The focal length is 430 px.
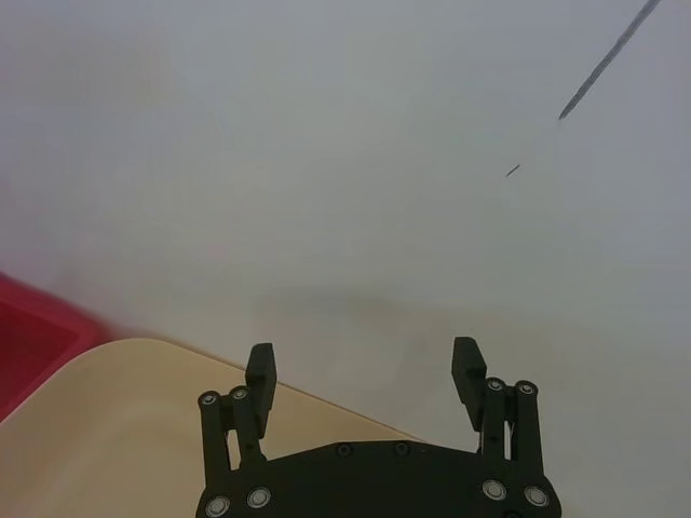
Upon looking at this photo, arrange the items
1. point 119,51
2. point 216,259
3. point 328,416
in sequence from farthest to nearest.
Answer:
point 328,416 → point 216,259 → point 119,51

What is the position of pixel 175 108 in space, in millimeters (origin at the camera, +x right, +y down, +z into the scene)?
(-77, -67, 188)

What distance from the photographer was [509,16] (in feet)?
0.39

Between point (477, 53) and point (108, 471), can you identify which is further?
point (108, 471)

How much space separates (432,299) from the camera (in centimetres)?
20.7

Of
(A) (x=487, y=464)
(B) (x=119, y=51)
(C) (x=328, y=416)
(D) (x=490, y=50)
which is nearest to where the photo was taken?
(A) (x=487, y=464)

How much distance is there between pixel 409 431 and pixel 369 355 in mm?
72

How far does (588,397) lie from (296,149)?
0.611ft

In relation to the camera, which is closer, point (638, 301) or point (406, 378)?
point (638, 301)

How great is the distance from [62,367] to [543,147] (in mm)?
305

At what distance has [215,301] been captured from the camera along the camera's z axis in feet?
0.89

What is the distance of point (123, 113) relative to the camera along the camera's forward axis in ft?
0.66

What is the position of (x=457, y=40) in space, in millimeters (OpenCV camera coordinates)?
(33, -67, 128)

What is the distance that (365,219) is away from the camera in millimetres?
190

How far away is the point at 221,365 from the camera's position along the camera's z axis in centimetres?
28.7

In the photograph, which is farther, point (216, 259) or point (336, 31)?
point (216, 259)

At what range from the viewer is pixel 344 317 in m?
0.24

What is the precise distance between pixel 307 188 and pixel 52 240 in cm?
20.7

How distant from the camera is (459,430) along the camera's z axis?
0.881 feet

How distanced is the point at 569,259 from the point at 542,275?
0.01 m

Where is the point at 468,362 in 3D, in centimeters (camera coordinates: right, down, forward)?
(4.6, 3.9, 16.0)

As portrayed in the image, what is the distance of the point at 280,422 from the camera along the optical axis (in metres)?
0.30

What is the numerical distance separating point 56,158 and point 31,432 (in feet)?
0.56
